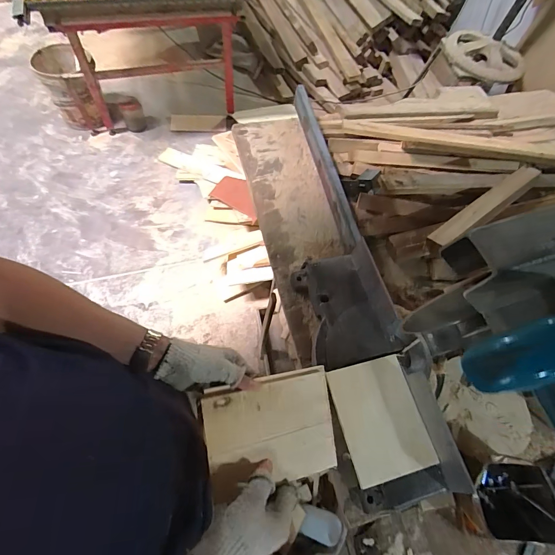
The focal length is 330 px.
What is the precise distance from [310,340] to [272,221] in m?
0.303

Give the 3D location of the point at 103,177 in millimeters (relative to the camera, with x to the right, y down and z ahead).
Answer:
(-890, -514, 1712)

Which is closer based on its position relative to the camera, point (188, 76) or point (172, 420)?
point (172, 420)

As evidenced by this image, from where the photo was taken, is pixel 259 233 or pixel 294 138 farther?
pixel 259 233

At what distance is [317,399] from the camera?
0.490 metres

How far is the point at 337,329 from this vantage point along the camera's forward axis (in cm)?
62.3

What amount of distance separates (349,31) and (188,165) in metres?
1.133

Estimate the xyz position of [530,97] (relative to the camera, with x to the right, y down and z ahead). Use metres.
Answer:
(0.755, -0.535, 0.998)

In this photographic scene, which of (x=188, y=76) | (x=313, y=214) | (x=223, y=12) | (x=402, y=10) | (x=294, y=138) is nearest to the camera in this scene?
(x=313, y=214)

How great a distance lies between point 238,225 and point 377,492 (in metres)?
1.254

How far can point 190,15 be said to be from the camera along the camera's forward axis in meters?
1.337

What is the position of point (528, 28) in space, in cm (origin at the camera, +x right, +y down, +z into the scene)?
(102.3, -101.5, 136.4)

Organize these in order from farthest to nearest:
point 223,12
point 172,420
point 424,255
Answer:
1. point 223,12
2. point 424,255
3. point 172,420

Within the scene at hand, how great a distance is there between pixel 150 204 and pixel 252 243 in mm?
602

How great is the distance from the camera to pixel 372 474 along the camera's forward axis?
511 mm

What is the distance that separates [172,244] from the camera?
5.115ft

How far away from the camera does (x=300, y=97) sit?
879 mm

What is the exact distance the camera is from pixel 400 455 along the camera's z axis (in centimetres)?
52.4

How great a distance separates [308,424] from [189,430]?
170 mm

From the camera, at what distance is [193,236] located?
158.5 cm

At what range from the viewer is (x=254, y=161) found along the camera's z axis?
0.872 metres

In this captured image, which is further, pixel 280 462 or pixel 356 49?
pixel 356 49

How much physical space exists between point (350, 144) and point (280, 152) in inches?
7.26
